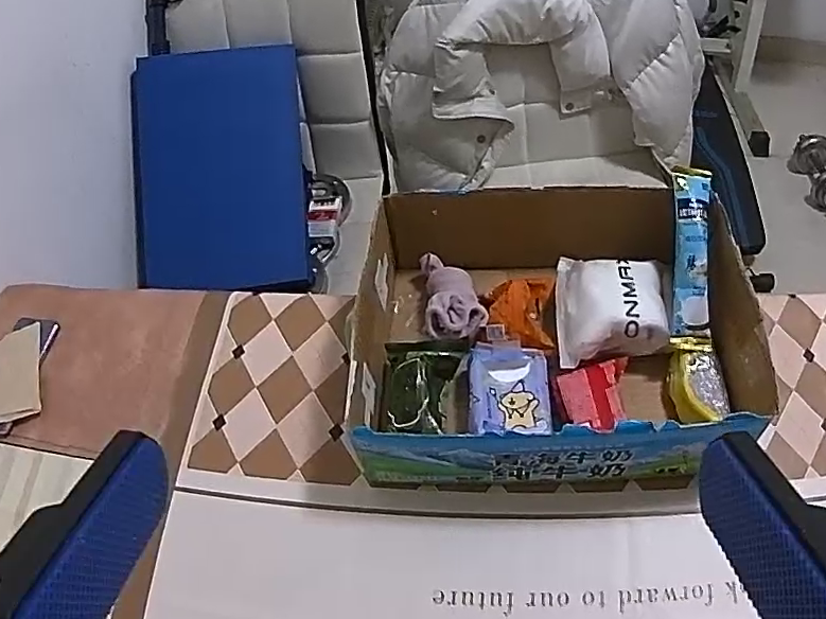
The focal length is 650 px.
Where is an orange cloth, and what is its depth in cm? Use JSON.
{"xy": [522, 305], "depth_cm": 58.3}
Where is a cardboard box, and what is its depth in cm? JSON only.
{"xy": [559, 464], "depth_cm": 47.9}
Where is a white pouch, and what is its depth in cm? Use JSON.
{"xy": [617, 305], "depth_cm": 55.5}
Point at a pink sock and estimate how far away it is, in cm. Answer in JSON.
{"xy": [453, 305], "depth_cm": 56.8}
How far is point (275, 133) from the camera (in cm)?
104.9
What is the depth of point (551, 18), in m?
1.014
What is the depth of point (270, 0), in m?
1.042
